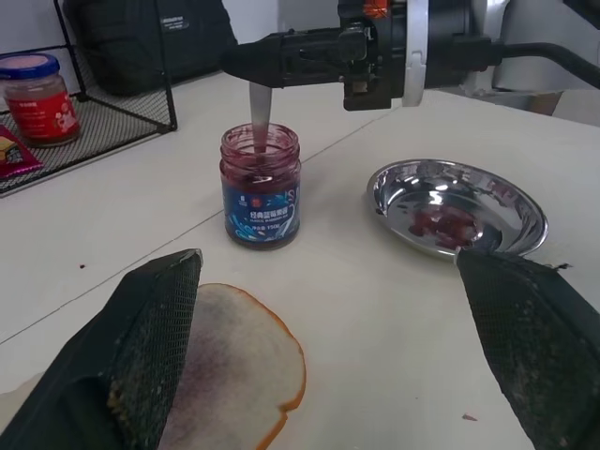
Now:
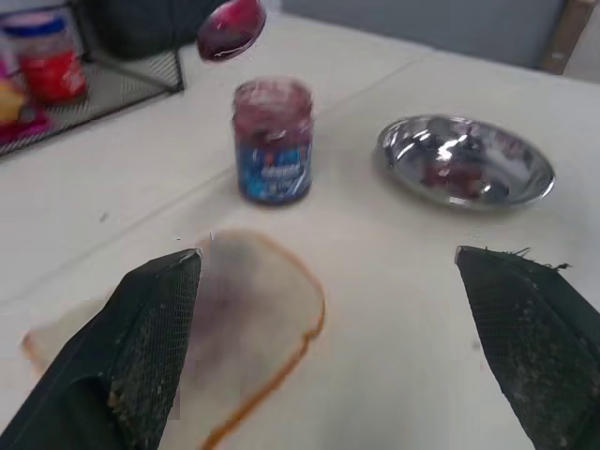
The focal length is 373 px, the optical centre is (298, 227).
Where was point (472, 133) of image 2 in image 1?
[464, 178]
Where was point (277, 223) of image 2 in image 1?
[261, 273]
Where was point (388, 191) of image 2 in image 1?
[378, 238]
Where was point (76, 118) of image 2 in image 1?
[65, 158]
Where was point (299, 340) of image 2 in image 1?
[276, 414]
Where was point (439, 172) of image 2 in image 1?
[430, 218]
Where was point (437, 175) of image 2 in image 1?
[428, 221]
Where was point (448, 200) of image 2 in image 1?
[439, 251]
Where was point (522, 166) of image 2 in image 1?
[515, 214]
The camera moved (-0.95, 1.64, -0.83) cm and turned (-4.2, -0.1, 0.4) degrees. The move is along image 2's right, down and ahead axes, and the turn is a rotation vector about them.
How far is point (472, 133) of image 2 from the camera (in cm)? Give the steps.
Same point in image 1: (464, 178)
Lens distortion: small
With the camera's turn undone = (464, 178) rotated by (4.2, 0.1, -0.4) degrees = (466, 149)
Shift in y = 149 - 133 = 16 px
Pixels from centre = 149 - 227 = -78 px
Depth = (focal length * move down - pixels from centre * move ahead) / shift = (373 * 1.64 - (-78) * (-0.83)) / 16 = (611.72 - 64.74) / 16 = 546.98 / 16 = 34.2 cm
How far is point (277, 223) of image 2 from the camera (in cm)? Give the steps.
Same point in image 1: (261, 273)
Lens distortion: small
With the camera's turn undone = (261, 273) rotated by (4.2, 0.1, -0.4) degrees = (262, 246)
Shift in y = 246 - 223 = 23 px
Pixels from centre = 246 - 227 = 19 px
Depth = (focal length * move down - pixels from centre * move ahead) / shift = (373 * 1.64 - 19 * (-0.83)) / 23 = (611.72 - (-15.77)) / 23 = 627.49 / 23 = 27.3 cm
